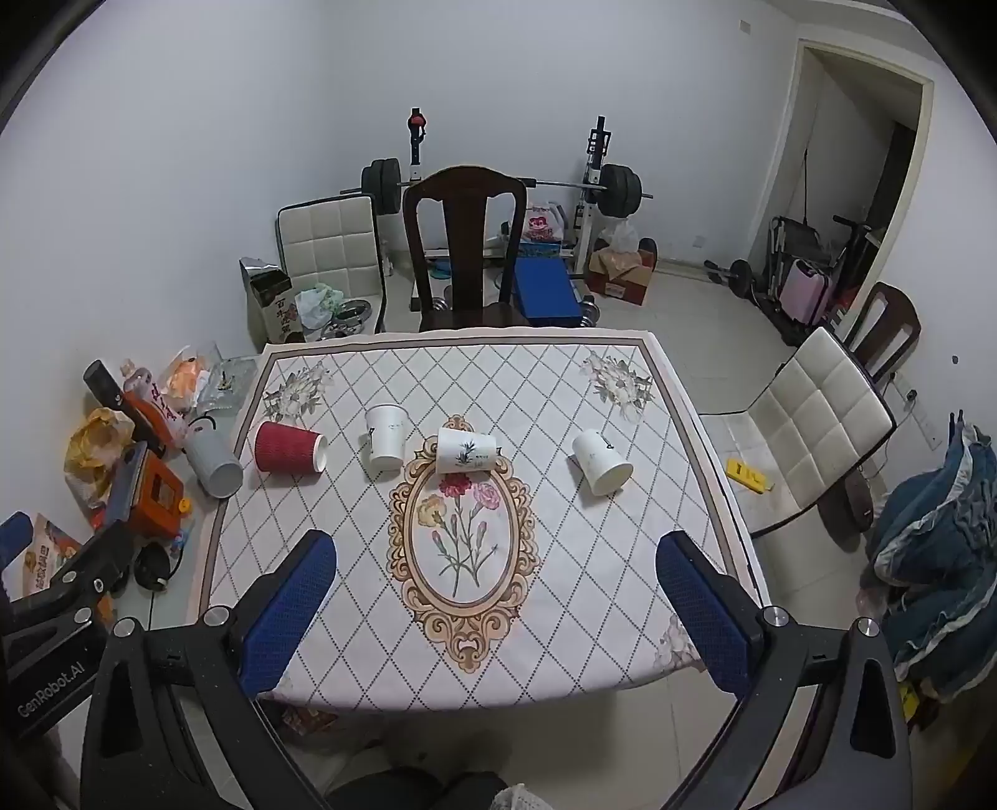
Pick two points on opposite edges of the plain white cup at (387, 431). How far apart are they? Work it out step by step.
True size ≈ 10.1 cm
Opposite edges: (385, 404), (390, 469)
Size in pixels = sqrt((390 - 385)^2 + (469 - 404)^2) = 65 px
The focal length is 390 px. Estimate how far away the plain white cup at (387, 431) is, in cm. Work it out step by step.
Depth = focal length * true size / size in pixels = 390 * 10.1 / 65 = 60.6 cm
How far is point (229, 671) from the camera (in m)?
0.049
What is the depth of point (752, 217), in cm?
218.7
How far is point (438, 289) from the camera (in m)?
2.133
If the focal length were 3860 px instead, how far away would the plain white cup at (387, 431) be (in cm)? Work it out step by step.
Depth = focal length * true size / size in pixels = 3860 * 10.1 / 65 = 599.8 cm
